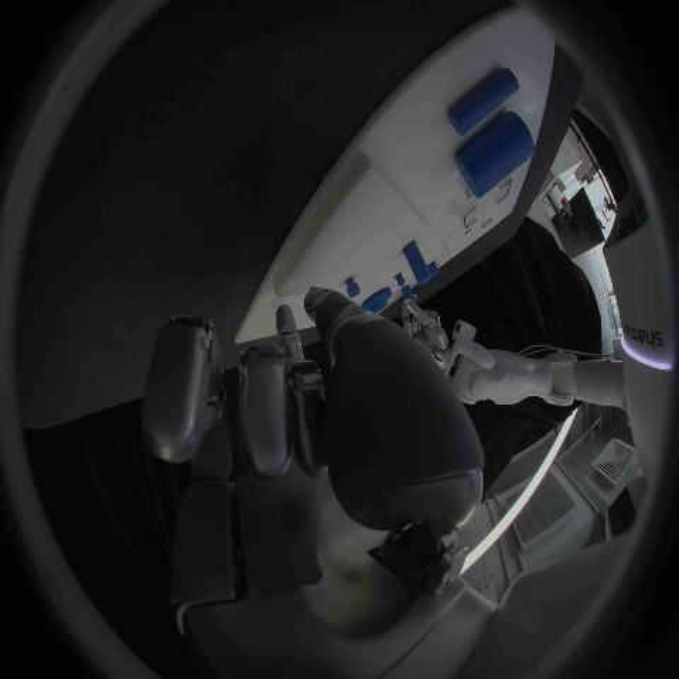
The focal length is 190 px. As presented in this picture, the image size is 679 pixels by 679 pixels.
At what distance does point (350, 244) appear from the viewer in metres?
0.13

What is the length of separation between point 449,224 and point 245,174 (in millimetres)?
245

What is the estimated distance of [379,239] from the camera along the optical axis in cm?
14.9

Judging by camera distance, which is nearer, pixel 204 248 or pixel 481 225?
pixel 204 248

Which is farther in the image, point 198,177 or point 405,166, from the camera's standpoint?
point 405,166

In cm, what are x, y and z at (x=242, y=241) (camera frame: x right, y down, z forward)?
(-6.0, -5.1, 10.9)

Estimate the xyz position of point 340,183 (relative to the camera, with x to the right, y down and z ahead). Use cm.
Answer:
(0.3, -7.0, 9.3)

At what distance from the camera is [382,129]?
2.93 inches

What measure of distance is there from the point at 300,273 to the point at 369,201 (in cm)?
6.3

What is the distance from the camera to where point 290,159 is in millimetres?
79

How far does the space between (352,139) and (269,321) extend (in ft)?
0.57

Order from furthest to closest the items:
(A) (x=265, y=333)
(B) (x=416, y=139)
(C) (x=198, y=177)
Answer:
(A) (x=265, y=333), (B) (x=416, y=139), (C) (x=198, y=177)

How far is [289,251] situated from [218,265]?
5.1 cm

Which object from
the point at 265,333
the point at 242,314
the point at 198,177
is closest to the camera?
the point at 198,177

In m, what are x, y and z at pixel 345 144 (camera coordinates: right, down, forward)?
(0.006, -0.085, 0.083)

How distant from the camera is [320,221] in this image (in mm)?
107

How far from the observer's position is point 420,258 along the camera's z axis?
7.00 inches

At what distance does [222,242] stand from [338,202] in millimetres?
74

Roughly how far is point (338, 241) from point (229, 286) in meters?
0.09

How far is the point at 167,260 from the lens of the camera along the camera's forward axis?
8.6 cm

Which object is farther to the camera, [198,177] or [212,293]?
[212,293]

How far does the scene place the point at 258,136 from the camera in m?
0.06

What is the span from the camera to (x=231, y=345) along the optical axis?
0.23 m
